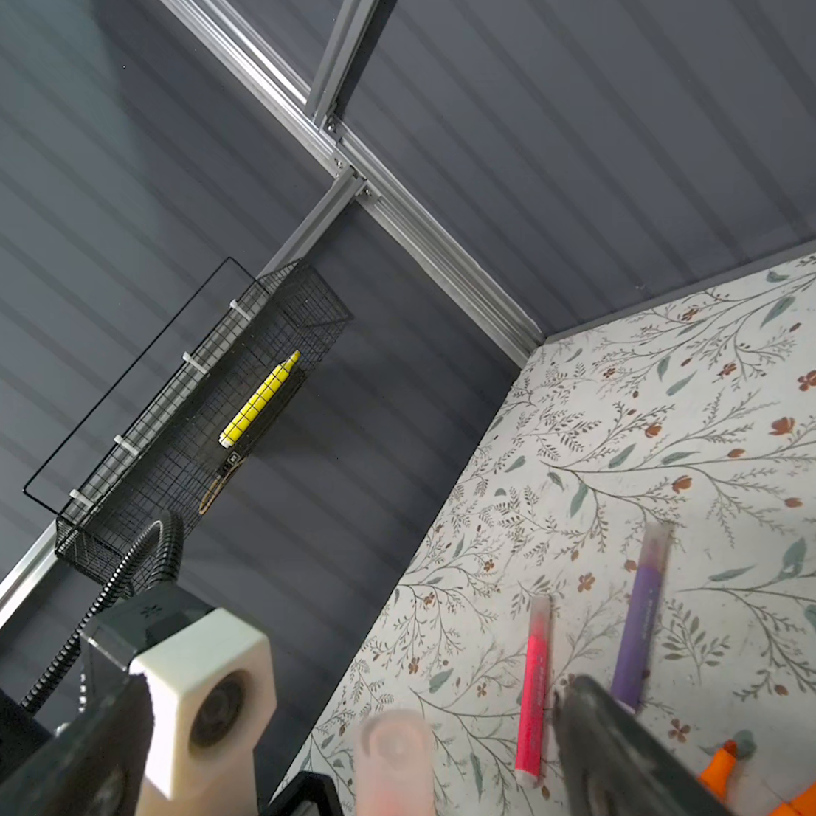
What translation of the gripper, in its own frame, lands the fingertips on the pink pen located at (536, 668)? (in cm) The fingertips will meet the pink pen located at (536, 668) after a gripper-frame move of 13.3 cm right, 23.8 cm down and 20.0 cm forward.
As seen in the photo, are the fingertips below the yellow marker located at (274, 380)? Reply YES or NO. YES.
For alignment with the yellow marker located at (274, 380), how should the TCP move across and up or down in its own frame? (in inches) The in-plane displacement from the gripper axis to the yellow marker located at (274, 380) amounts to 3.6 in left and 4.1 in down.
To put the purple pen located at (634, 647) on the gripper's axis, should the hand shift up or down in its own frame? In the gripper's frame, the vertical direction toward the purple pen located at (634, 647) is down.
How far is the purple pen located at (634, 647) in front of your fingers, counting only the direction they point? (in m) The purple pen located at (634, 647) lies ahead of the gripper tips, along the gripper axis, by 0.169 m.
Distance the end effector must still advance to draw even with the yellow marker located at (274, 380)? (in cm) The axial distance from the jaws to the yellow marker located at (274, 380) is 41.8 cm.
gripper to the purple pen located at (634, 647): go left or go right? In the photo, the purple pen located at (634, 647) is found to the right of the gripper.
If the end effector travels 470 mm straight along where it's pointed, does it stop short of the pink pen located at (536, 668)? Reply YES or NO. NO
